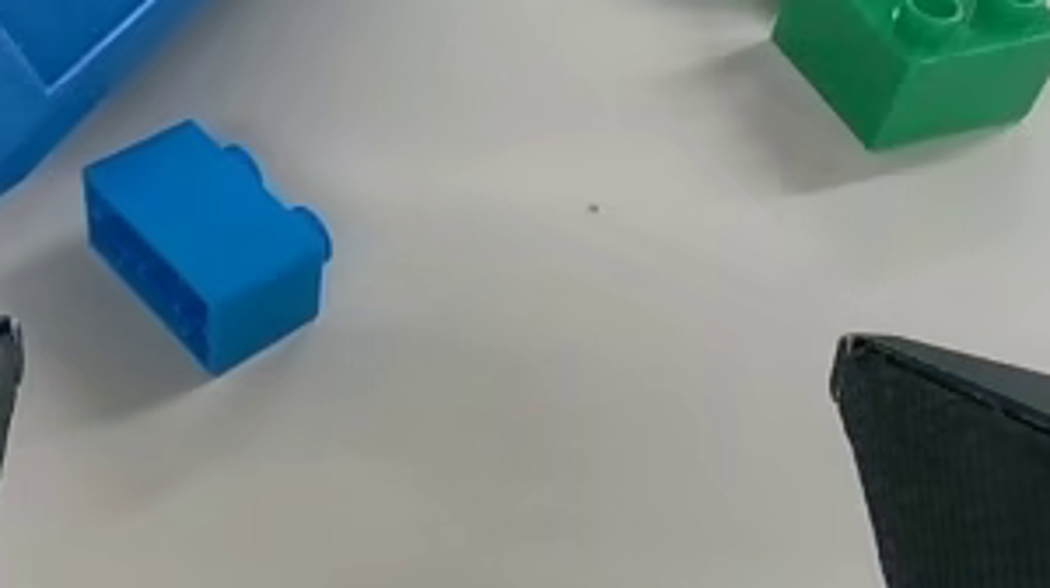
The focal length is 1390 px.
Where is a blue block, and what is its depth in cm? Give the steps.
Pixel: (208, 243)
Edges: (123, 148), (297, 330)
Apparent size = √((297 − 123)² + (330 − 148)²) = 252 px
Physical size ≈ 3.6 cm
Depth = focal length × physical size ÷ apparent size = 1390 × 3.6 ÷ 252 = 19.9 cm
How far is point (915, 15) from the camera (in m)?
0.21
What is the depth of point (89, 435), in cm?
18.4
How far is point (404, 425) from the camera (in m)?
0.18
